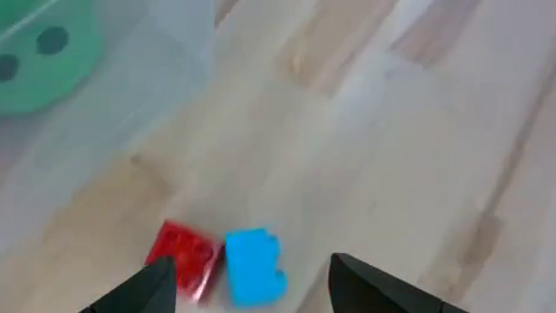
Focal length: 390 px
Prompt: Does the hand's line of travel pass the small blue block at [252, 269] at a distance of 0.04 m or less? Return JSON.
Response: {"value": true}

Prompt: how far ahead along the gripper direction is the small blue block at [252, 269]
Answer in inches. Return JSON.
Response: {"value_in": 2.2}

